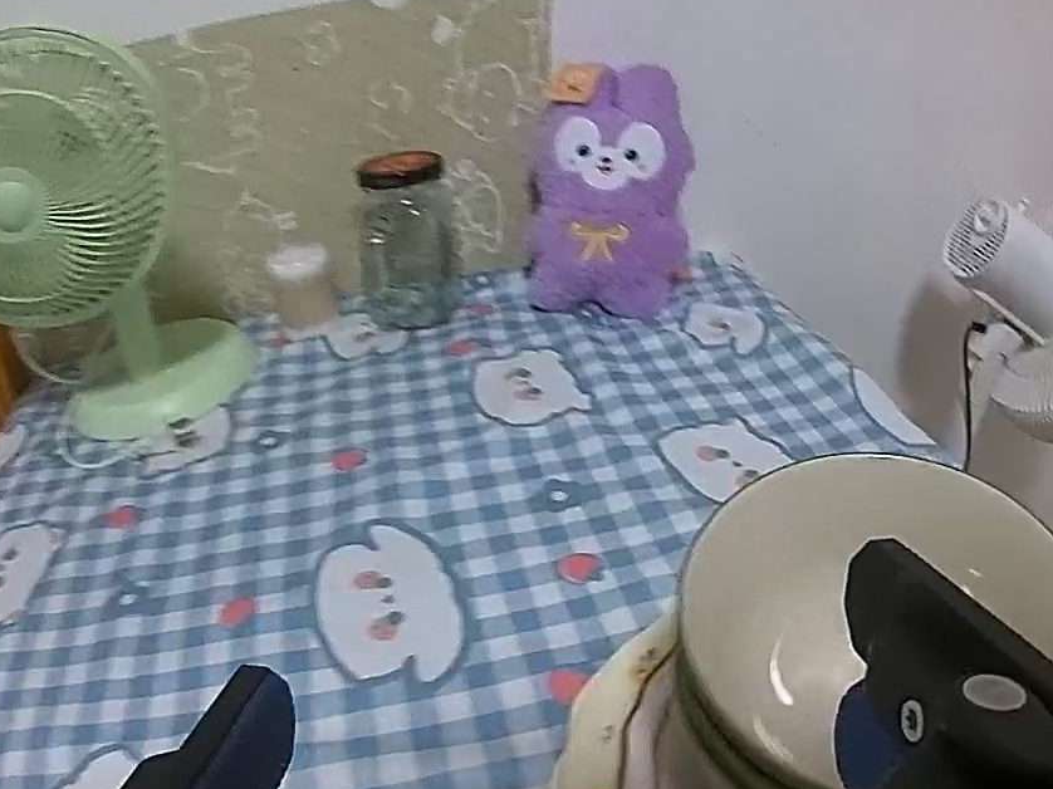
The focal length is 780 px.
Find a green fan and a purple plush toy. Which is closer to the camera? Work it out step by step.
Green fan: at (32, 163), depth ≈ 35.9 cm
Purple plush toy: at (611, 163), depth ≈ 59.6 cm
Comparison: 35.9 < 59.6
Answer: green fan
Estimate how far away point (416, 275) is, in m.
0.61
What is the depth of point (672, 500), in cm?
44.7
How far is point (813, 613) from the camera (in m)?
0.23
